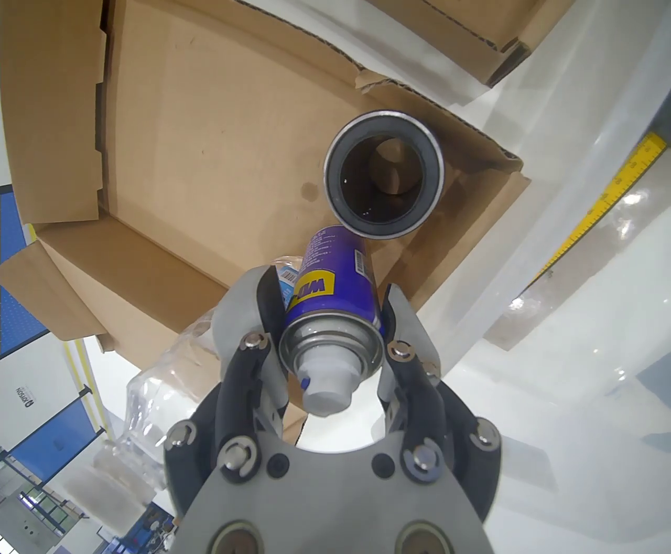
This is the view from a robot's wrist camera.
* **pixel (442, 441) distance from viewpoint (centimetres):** 6.4
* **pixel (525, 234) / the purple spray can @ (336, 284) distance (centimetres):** 7.0
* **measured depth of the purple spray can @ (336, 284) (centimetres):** 11.2
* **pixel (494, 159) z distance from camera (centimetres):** 10.4
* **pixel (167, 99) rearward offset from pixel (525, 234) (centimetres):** 10.7
